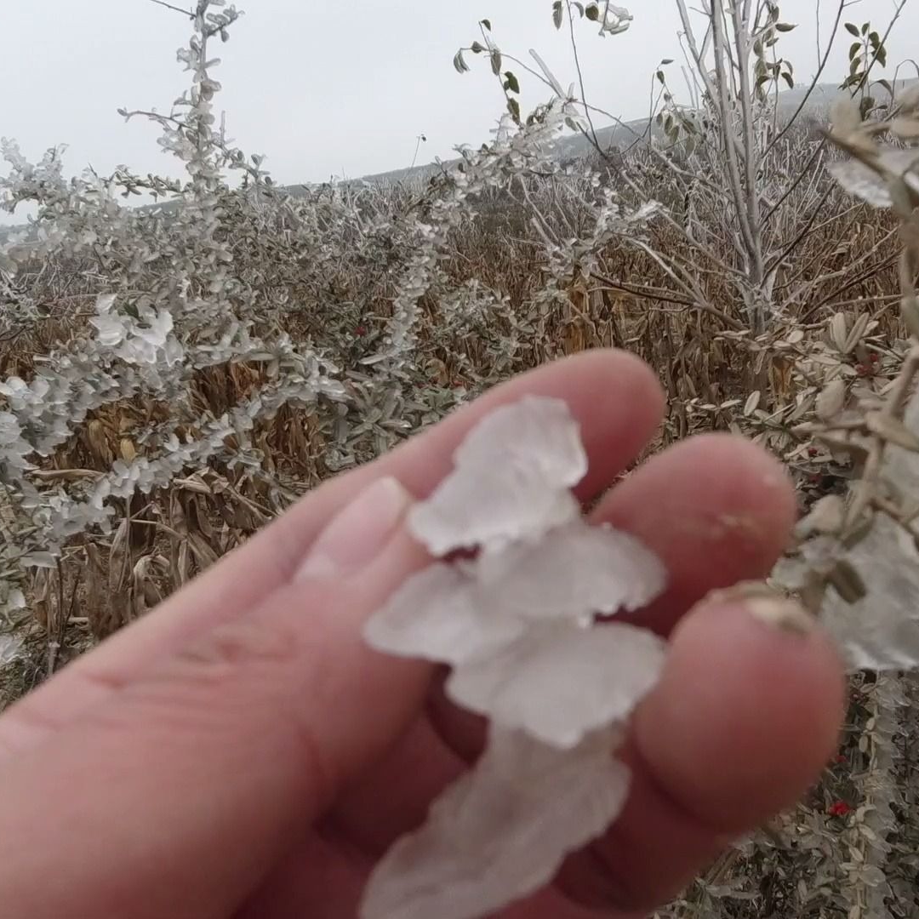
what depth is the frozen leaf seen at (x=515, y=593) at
Close to 11.1 centimeters.
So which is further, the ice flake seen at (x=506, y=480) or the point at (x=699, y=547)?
The point at (x=699, y=547) is the farther one.
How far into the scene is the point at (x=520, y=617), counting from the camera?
Looks like 11.2 centimeters.
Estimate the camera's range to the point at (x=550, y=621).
The point at (x=550, y=621) sits about 11.3 centimeters away.
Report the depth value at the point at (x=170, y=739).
12.5 centimeters or so.
